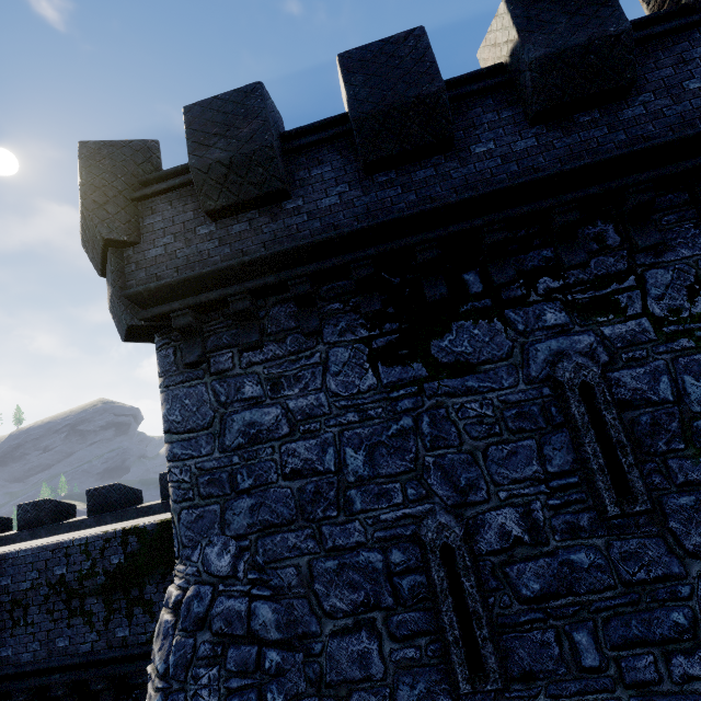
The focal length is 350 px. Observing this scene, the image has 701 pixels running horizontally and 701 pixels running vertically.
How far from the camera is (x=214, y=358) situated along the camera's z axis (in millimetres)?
5785

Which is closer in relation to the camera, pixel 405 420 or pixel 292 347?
pixel 405 420

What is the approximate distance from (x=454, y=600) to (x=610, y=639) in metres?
1.88

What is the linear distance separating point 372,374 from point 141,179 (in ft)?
17.3

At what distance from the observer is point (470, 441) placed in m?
4.94

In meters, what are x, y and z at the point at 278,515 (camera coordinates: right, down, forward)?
(-1.06, 2.43, 5.16)

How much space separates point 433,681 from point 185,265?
22.3 ft

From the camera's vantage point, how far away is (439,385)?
5152 mm

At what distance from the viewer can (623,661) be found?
4223mm

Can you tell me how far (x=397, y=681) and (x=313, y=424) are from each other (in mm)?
3467

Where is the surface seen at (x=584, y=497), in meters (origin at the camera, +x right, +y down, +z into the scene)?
(3.07, 1.93, 4.60)

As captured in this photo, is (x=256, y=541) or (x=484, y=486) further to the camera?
(x=256, y=541)

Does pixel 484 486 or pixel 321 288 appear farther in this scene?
pixel 321 288

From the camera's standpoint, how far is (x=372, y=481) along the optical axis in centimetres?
505

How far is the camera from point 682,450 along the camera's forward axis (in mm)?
4527

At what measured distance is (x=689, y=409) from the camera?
461cm

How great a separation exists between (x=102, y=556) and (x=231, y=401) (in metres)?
6.09

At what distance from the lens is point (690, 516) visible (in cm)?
439

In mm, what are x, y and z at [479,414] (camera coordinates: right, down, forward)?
(1833, 913, 4992)

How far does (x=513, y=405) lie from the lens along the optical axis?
4945 mm

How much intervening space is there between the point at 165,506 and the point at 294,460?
9702mm
